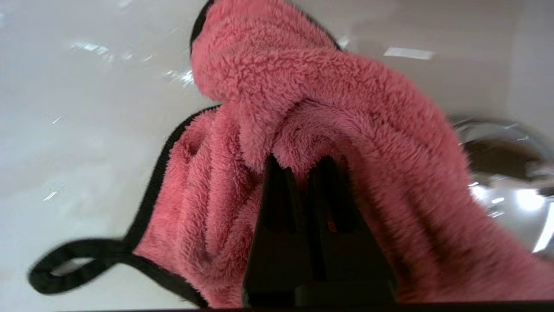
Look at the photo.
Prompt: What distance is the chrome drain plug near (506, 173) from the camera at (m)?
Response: It's about 0.119m away.

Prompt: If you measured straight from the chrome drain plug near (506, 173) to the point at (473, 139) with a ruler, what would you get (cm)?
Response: ~2.0cm

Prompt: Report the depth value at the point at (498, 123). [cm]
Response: Around 11.7cm.

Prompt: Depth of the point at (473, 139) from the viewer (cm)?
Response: The point at (473, 139) sits about 12.0cm away.

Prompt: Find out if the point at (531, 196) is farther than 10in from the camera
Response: no

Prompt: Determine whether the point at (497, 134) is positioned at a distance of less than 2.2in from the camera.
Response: no

